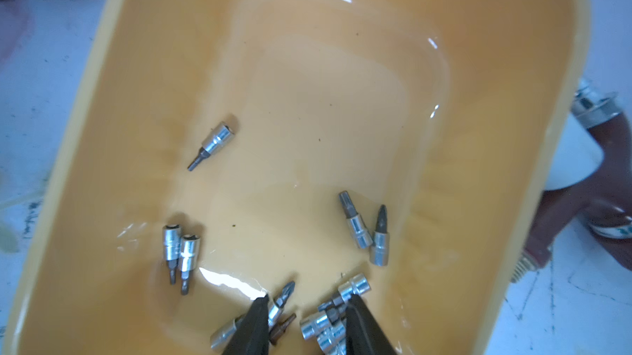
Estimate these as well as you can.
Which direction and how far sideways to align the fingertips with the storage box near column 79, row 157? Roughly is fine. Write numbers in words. left by three inches
